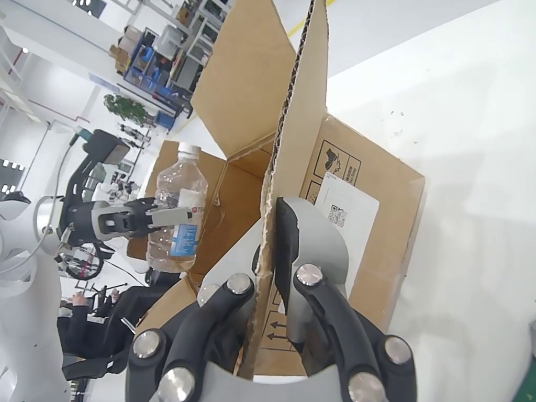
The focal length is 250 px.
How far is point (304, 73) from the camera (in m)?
0.132
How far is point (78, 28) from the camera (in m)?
4.156
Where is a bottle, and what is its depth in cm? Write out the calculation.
Location: (180, 183)
Edges: (168, 272), (188, 144)
Span in the image = √((188 − 168)² + (272 − 144)²) = 130 px
True span ≈ 18.2 cm
Depth = focal length × true span ÷ span in the image = 250 × 18.2 ÷ 130 = 35.0 cm
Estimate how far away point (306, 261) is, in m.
0.092
